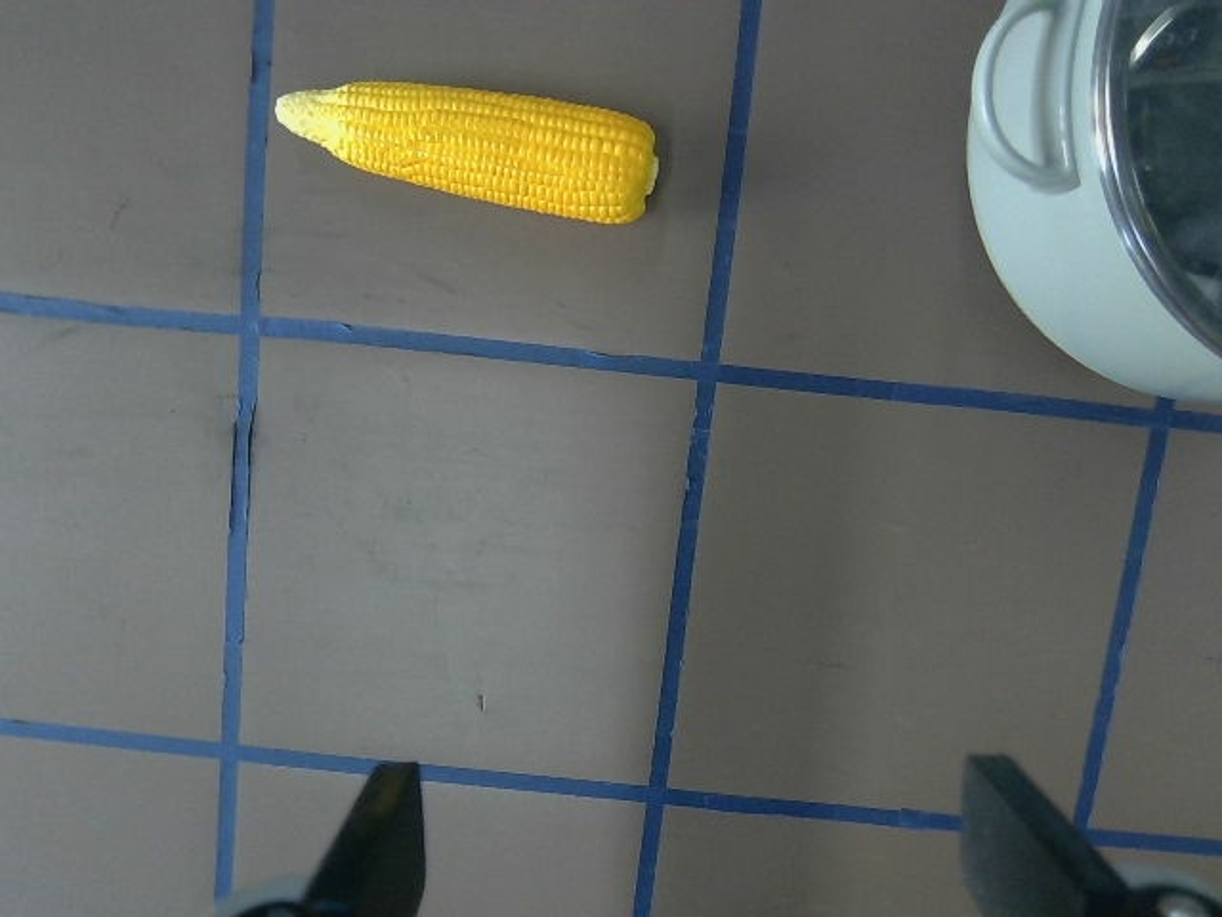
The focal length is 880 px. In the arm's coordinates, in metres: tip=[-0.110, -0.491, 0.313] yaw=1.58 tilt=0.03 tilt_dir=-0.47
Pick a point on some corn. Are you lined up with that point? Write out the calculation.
Corn: pixel (516, 151)
Going straight down, the gripper lands at: (647, 491)
Offset right in the image ≈ -0.059 m
Offset up in the image ≈ 0.167 m
Image right, in the arm's axes = (cos(yaw), sin(yaw)) = (cos(1.58), sin(1.58)) = (-0.009, 1.000)
Image up, in the arm's axes = (-sin(yaw), cos(yaw)) = (-1.000, -0.009)
Move = offset right × image right + offset up × image up = -0.059 × (-0.009, 1.000) + 0.167 × (-1.000, -0.009) = (-0.166, -0.061) m
Target = tip + move = (-0.110, -0.491) + (-0.166, -0.061) = (-0.276, -0.552) m
Distance to move = √((-0.166)² + (-0.061)²) = 0.177 m
Lined up (within 0.02 m)? 0.177 ≥ 0.02, so no
